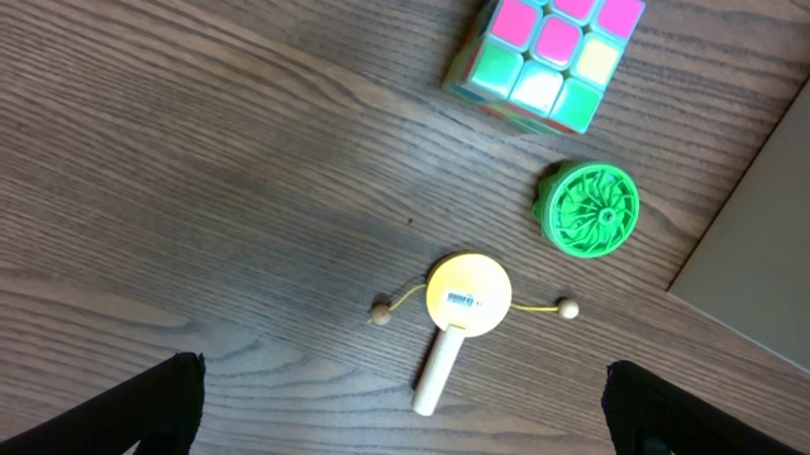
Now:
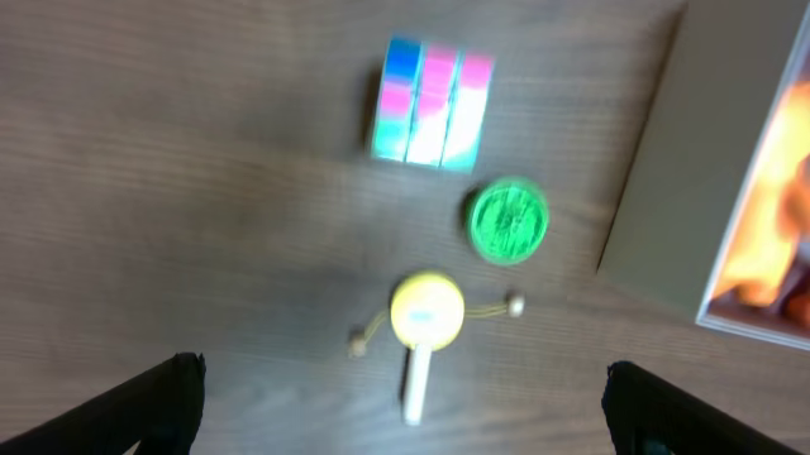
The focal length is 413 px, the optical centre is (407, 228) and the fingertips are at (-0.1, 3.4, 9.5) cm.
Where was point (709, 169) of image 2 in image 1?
out of view
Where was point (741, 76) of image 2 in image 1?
out of view
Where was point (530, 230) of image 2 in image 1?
[616, 224]
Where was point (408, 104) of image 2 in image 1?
[532, 23]
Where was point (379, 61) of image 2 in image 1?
out of view
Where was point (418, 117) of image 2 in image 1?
[539, 47]
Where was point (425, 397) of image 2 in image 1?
[444, 387]
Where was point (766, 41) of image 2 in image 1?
out of view
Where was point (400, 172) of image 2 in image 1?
[476, 128]
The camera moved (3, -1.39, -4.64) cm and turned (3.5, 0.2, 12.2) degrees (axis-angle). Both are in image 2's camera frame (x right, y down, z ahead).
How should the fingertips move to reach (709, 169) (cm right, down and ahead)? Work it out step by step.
Same point in image 1: out of view, so can't triangulate
Depth by eye ≈ 22.4 cm
Right of the camera ≈ 16.6 cm
Down from the camera ≈ -3.2 cm
From the fingertips = (right, down, depth) - fingertips = (16.6, -3.2, 22.4) - (-0.1, 3.4, 9.5) = (16.7, -6.6, 12.9) cm
If I closed now, would that point be between the fingertips? no
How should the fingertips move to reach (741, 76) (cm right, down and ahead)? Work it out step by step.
Same point in image 1: out of view, so can't triangulate
Depth by eye ≈ 21.8 cm
Right of the camera ≈ 17.9 cm
Down from the camera ≈ -8.2 cm
From the fingertips = (right, down, depth) - fingertips = (17.9, -8.2, 21.8) - (-0.1, 3.4, 9.5) = (18.0, -11.6, 12.3) cm
If I closed now, would that point be between the fingertips? no
